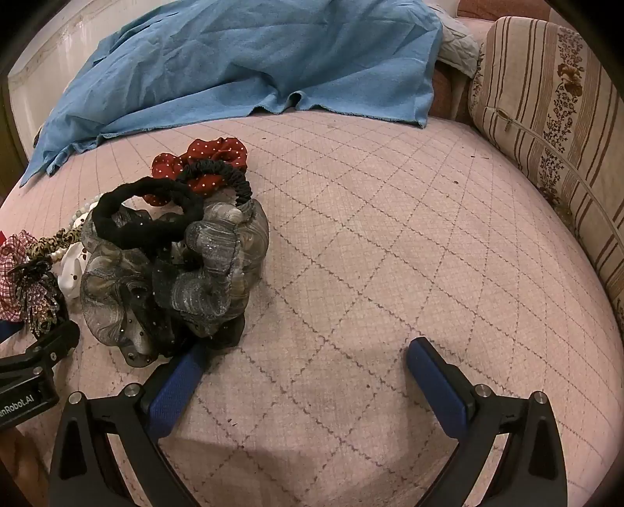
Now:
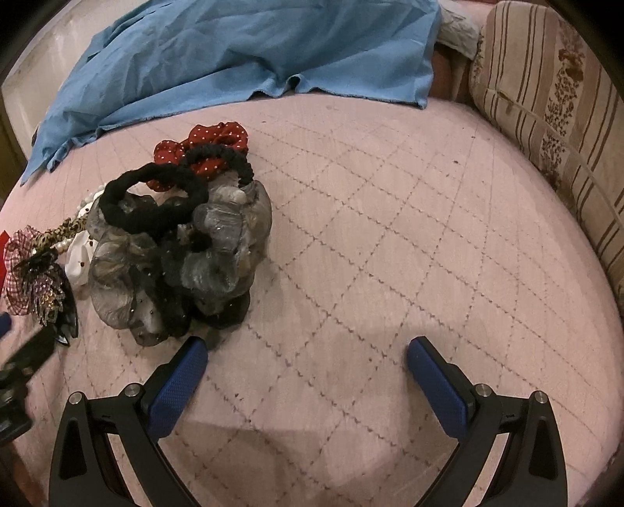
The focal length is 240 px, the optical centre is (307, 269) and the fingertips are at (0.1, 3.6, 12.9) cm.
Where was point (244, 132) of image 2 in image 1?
[244, 149]
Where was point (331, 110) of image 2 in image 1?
[332, 129]
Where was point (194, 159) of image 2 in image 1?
[192, 174]
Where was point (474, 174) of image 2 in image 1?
[474, 195]
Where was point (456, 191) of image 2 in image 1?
[456, 213]
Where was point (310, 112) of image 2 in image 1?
[311, 130]
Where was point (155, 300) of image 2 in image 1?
[144, 322]
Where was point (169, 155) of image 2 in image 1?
[167, 169]
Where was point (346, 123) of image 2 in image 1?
[347, 142]
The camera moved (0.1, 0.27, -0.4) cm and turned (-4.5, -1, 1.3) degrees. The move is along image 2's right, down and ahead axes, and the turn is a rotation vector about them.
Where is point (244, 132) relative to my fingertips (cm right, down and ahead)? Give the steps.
Same point in image 1: (244, 149)
Lens distortion: too large to triangulate
Depth: about 18.4 cm
Right of the camera: about -5.6 cm
Down from the camera: about -12.2 cm
Offset = (right, down, depth) - fingertips = (-5.6, -12.2, 18.4) - (0.1, 3.6, 12.9) = (-5.7, -15.8, 5.5) cm
Between the fingers? no
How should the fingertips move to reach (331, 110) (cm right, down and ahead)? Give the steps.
Same point in image 1: (332, 129)
Lens distortion: too large to triangulate
Depth: about 25.4 cm
Right of the camera: about 3.0 cm
Down from the camera: about -20.0 cm
Offset = (right, down, depth) - fingertips = (3.0, -20.0, 25.4) - (0.1, 3.6, 12.9) = (2.9, -23.6, 12.5) cm
Between the fingers? no
